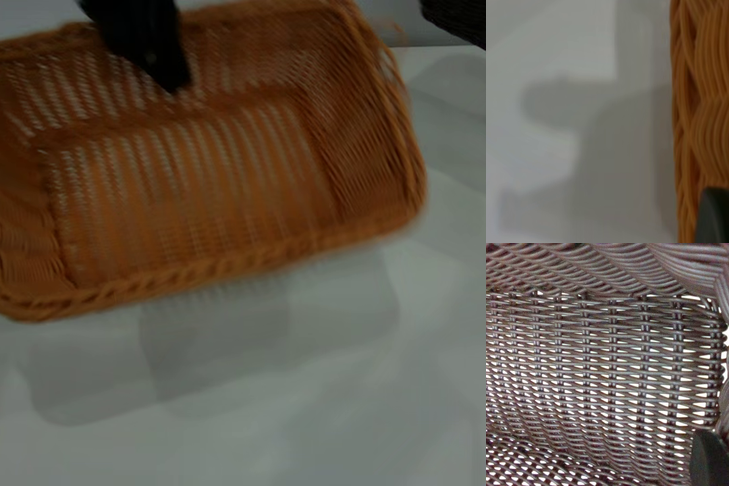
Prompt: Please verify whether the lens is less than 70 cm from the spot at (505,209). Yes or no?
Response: Yes

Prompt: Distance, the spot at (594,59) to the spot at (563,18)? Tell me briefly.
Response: About 3.2 cm.

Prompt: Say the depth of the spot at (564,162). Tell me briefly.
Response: Roughly 28.3 cm from the viewpoint.

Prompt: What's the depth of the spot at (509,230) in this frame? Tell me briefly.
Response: Approximately 28.4 cm.

